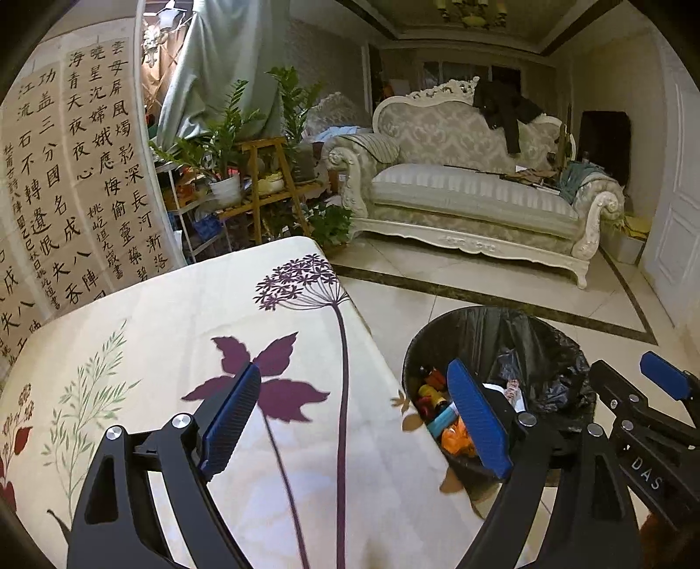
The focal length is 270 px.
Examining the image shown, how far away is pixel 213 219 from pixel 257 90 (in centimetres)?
80.6

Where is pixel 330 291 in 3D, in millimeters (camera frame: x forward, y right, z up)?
(315, -26, 4)

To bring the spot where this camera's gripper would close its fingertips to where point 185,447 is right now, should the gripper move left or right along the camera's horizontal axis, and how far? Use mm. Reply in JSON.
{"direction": "left", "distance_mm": 47}

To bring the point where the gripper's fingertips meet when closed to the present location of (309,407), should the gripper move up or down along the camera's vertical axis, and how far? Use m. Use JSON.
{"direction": "down", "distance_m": 0.055}

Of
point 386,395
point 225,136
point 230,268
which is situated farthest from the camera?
point 225,136

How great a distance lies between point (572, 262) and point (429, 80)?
4975 millimetres

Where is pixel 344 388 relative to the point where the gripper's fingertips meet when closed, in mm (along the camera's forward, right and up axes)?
(79, -7, -42)

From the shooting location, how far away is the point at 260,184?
3.737ft

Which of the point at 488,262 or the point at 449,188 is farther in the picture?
the point at 488,262

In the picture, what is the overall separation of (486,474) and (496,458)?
20.1cm

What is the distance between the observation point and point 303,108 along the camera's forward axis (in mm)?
1201

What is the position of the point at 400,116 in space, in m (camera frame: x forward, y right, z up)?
(1.751, 0.372, 1.393)

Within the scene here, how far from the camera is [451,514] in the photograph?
0.120 m

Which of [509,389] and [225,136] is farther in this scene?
[225,136]

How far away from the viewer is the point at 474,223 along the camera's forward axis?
137.3cm

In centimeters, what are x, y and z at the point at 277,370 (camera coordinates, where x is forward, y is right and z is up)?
(22.9, -6.8, -6.8)

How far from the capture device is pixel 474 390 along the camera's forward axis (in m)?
0.087

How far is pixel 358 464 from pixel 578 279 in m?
1.761

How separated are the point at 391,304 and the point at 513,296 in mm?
668

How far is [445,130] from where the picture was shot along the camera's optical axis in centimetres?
164.0

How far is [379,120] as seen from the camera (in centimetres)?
186.4

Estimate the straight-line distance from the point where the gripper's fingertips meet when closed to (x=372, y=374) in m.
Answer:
0.096

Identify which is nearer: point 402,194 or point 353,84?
point 402,194

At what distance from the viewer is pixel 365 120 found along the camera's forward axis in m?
3.471

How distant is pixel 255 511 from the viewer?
12.7 centimetres

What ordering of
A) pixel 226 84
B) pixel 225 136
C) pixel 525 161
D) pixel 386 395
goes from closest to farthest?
pixel 386 395
pixel 225 136
pixel 226 84
pixel 525 161

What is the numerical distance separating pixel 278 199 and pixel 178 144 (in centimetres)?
57.8
